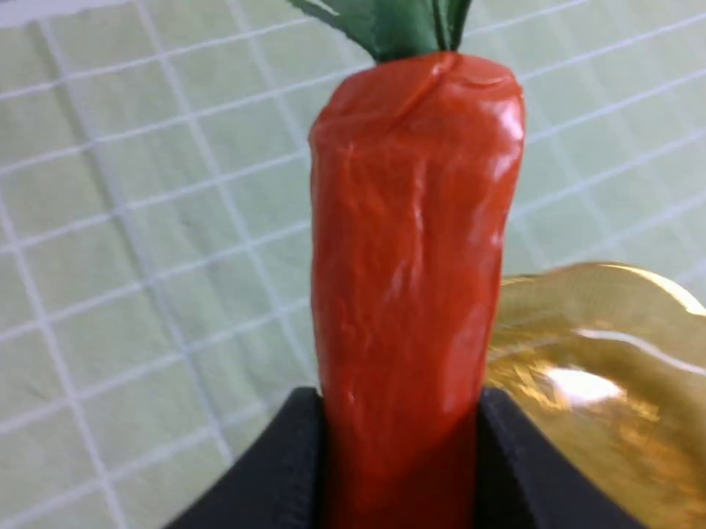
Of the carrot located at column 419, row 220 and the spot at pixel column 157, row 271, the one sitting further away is the spot at pixel column 157, row 271.
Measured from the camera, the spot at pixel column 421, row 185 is 0.09 metres away.
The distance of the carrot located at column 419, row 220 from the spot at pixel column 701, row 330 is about 0.31 metres.
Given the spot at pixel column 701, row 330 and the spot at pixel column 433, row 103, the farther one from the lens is the spot at pixel column 701, row 330.
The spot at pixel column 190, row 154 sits 0.33 metres from the camera.
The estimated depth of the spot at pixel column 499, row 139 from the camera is 0.09 metres.
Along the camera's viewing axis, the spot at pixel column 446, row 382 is 0.09 metres out.
